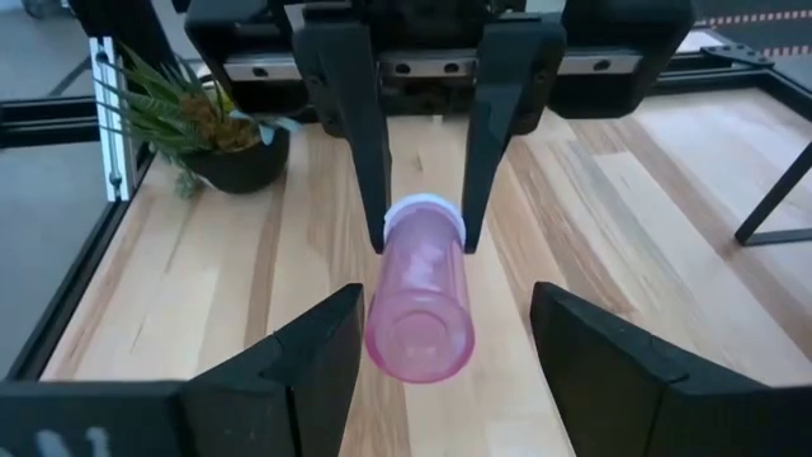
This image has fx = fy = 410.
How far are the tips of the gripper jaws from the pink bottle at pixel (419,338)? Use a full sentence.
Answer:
The straight-line distance between the gripper tips and the pink bottle at pixel (419,338) is 0.9 inches.
